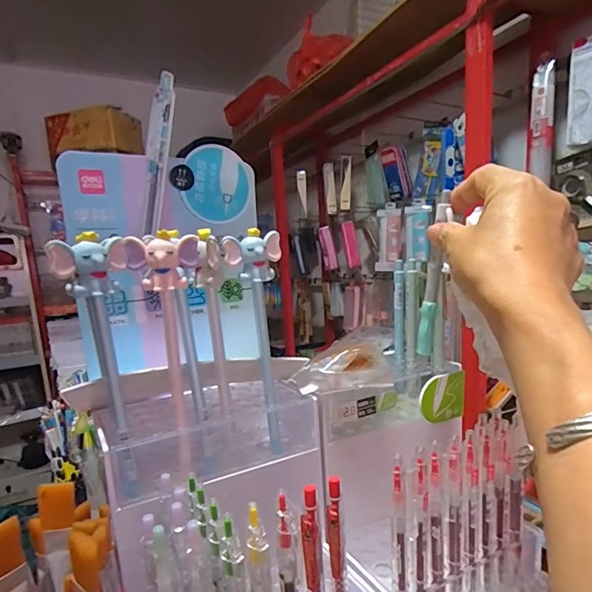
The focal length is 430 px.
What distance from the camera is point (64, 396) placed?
0.263 meters

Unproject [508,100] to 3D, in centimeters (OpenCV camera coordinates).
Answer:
(65.6, -59.5, 140.5)

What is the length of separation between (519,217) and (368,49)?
1432 millimetres

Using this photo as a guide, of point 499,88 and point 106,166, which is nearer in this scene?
point 106,166

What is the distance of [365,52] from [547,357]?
5.019ft

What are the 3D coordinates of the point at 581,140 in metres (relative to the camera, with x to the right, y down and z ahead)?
(0.693, -0.371, 1.098)

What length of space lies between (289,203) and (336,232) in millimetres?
285

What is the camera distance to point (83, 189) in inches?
11.96

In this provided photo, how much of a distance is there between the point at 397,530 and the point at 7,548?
0.221 metres

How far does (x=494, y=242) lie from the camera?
24.6 cm

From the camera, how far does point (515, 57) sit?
1.356 meters

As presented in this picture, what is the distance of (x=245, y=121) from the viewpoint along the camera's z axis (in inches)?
91.98

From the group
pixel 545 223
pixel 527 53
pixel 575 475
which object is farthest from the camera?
pixel 527 53

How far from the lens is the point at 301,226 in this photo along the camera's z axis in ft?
7.181

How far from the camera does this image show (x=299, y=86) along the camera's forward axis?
184.3 centimetres

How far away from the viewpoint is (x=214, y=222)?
1.127ft

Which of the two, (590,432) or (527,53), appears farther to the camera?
(527,53)

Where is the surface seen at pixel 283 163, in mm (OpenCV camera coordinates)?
(-69, -639, 2184)

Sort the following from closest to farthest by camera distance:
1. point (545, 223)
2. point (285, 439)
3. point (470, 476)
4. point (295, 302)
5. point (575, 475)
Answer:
point (575, 475), point (545, 223), point (470, 476), point (285, 439), point (295, 302)

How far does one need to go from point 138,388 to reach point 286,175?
6.634 feet

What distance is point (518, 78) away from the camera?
137.7 centimetres

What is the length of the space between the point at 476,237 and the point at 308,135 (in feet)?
6.299
